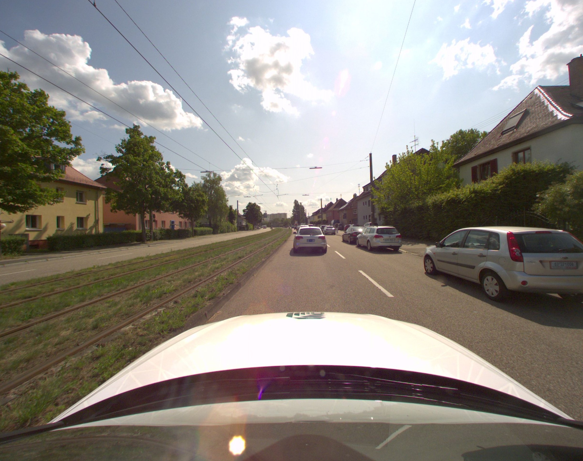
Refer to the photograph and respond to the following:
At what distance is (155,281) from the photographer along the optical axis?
6.26 meters

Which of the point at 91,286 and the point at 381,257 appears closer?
the point at 91,286

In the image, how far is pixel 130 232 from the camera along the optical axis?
28413mm

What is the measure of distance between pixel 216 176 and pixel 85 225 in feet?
115

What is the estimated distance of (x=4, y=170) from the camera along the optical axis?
13.7m

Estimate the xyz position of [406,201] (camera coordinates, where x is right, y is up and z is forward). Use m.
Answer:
(10.72, 2.68, 21.07)

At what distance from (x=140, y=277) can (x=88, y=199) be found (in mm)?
28390

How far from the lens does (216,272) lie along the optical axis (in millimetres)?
7124

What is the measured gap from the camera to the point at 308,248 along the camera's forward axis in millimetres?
11780

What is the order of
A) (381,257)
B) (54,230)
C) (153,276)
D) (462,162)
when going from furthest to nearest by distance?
1. (54,230)
2. (462,162)
3. (381,257)
4. (153,276)

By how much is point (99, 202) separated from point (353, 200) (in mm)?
52309

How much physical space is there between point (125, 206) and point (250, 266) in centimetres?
2633

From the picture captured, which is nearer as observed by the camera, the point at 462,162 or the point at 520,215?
the point at 520,215

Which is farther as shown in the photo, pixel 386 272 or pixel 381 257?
pixel 381 257

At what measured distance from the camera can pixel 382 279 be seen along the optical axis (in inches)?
249

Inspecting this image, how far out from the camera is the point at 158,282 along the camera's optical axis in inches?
241

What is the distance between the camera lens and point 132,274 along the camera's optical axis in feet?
23.7

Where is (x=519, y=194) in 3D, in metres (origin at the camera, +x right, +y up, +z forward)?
(12.56, 1.93, 12.16)

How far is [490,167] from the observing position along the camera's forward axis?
1809 centimetres

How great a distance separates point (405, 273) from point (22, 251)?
25.3 m

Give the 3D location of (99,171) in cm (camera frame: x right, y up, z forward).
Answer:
(-1970, 605, 2484)

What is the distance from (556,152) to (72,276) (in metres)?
23.8

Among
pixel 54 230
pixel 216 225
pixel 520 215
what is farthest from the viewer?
pixel 216 225
